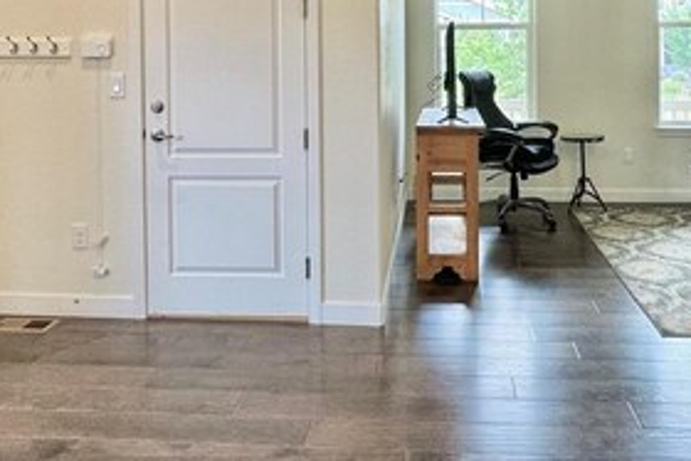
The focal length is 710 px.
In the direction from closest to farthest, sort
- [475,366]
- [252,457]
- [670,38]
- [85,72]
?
[252,457], [475,366], [85,72], [670,38]

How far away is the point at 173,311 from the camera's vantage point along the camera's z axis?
3660 mm

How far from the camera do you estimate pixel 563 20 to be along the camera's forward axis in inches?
231

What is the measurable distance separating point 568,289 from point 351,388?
1588 millimetres

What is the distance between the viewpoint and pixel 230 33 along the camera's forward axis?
334 cm

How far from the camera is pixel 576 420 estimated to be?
2488 mm

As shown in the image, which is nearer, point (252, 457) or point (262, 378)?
point (252, 457)

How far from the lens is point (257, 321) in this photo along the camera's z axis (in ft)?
11.8

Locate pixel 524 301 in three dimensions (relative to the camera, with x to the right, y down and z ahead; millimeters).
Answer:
(930, 351, 3688)

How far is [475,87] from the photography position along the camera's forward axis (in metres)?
5.32

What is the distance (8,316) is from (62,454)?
153 cm

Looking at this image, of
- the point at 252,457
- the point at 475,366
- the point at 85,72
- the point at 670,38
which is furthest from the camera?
the point at 670,38

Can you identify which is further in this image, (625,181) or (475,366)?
(625,181)

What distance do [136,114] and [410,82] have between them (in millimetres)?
3173

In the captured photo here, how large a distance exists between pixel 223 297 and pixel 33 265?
3.17ft

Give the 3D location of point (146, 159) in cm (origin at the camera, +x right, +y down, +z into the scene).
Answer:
(-94, -36, 352)

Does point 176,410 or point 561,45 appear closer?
point 176,410

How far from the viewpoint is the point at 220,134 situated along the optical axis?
345 cm

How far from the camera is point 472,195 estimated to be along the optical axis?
3.96m

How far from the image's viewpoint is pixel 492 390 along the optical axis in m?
2.73

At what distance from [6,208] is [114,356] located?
3.45ft

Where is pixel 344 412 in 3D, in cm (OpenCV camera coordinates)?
(1, 62, 263)

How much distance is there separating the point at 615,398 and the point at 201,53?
2333mm
